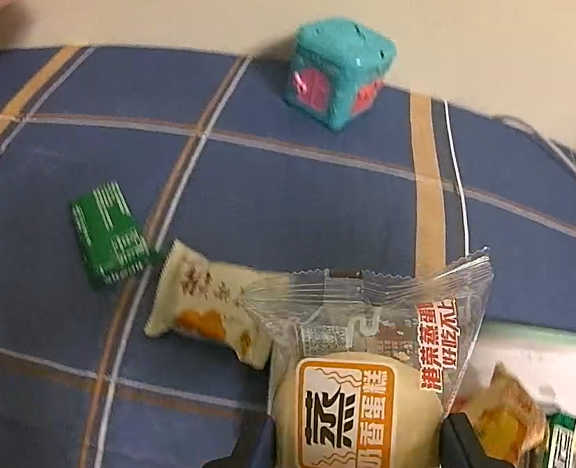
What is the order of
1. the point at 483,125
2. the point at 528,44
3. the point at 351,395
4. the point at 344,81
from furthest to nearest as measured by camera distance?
the point at 483,125, the point at 528,44, the point at 344,81, the point at 351,395

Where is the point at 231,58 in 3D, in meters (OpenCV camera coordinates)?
(-0.070, -0.204, 0.467)

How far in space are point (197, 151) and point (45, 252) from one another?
0.151m

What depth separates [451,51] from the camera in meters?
0.437

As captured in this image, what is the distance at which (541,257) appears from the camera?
0.349 m

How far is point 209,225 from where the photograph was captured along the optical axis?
1.034 ft

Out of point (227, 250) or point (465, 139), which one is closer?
point (227, 250)

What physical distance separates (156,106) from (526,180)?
0.393m

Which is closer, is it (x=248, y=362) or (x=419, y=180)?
(x=248, y=362)

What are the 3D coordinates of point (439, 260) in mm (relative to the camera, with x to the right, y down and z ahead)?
(120, 19, 325)

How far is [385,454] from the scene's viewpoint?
3.71 inches

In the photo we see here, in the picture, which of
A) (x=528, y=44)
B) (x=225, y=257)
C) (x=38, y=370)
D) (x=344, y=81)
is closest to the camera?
(x=38, y=370)

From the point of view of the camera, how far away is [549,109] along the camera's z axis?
45.7cm

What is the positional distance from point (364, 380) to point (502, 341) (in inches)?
8.91

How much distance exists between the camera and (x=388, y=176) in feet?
1.229

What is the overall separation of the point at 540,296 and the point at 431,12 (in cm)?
31.9

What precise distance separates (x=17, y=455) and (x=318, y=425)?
8.51 inches

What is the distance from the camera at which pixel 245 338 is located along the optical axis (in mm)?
250

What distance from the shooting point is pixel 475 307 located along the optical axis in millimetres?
117

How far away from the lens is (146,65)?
1.451 ft

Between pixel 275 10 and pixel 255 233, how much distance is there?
27.7 cm

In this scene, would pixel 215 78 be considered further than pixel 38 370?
Yes

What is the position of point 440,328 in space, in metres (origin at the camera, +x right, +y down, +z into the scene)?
(0.043, 0.026, 0.112)
